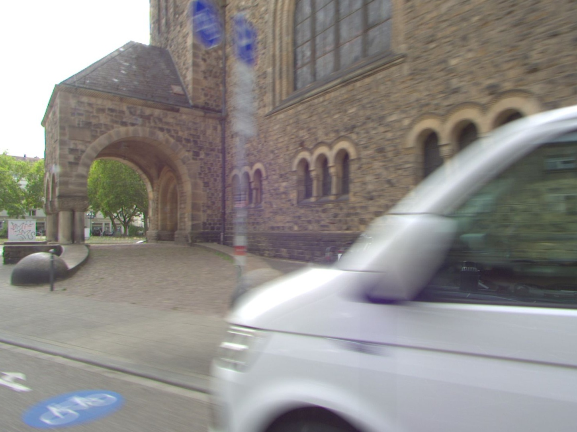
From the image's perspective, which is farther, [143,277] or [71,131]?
[71,131]

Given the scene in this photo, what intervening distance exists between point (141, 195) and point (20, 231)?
38.5 metres

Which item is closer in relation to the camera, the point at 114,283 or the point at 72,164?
the point at 114,283

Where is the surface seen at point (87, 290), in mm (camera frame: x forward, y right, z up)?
(9001, -4610, -1655)

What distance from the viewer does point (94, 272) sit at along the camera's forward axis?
1134 cm

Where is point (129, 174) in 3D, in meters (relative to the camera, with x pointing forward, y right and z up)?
(66.68, -26.77, 6.71)

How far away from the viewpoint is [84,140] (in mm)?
16178

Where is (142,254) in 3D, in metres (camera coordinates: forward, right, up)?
(15.11, -5.60, -1.43)

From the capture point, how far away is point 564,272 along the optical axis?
8.19 feet

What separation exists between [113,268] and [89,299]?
12.8 ft

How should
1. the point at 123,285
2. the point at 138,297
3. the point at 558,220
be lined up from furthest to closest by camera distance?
the point at 123,285 > the point at 138,297 > the point at 558,220

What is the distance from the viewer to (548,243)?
50.2 inches

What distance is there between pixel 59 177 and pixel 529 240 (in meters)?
17.9

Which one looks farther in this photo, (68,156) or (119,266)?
(68,156)

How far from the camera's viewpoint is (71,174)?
1588cm

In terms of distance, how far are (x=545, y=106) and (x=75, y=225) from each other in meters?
17.9

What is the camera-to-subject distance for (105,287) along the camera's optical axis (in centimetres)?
942

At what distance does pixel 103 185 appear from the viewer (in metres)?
64.5

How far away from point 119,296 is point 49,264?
10.0ft

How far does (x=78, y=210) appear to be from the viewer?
16011 mm

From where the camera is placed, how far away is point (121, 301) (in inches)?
312

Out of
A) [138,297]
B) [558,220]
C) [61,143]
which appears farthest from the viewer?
[61,143]

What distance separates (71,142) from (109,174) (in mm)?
51206
